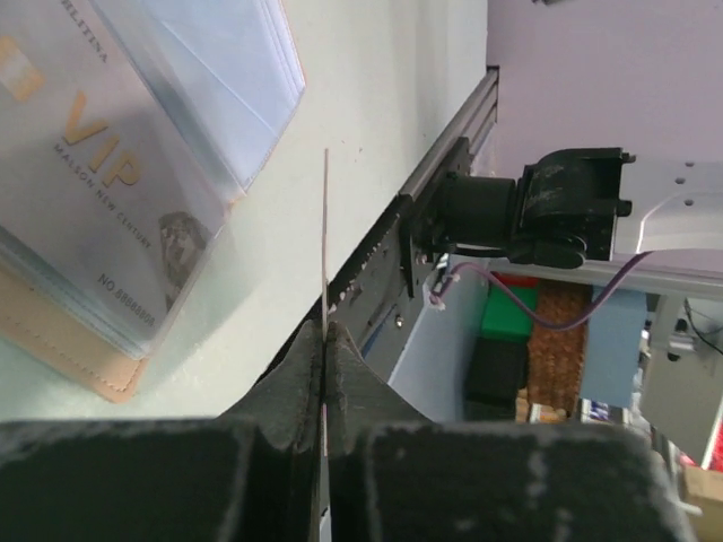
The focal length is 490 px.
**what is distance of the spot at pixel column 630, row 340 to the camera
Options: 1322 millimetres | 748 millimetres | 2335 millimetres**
748 millimetres

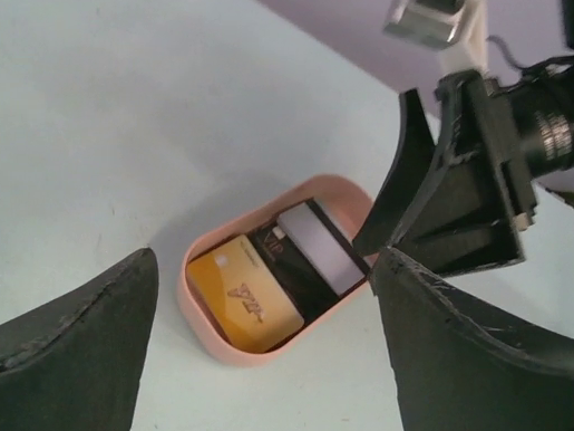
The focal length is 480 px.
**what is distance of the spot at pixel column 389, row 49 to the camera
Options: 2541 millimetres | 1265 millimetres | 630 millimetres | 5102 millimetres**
630 millimetres

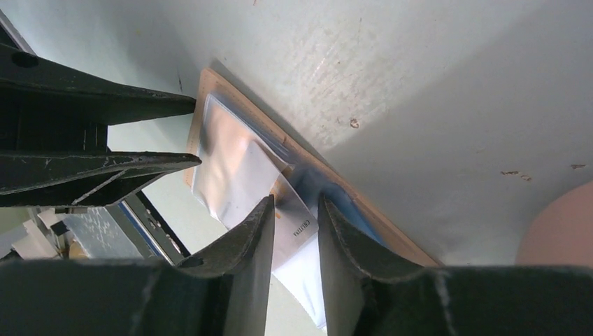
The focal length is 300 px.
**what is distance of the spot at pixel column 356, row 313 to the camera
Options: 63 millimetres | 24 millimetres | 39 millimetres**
63 millimetres

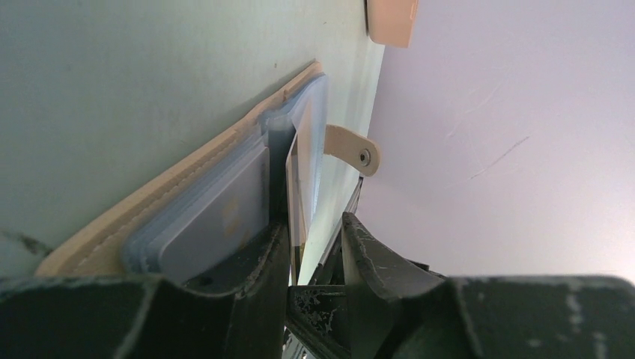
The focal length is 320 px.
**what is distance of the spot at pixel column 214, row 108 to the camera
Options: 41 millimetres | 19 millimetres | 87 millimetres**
87 millimetres

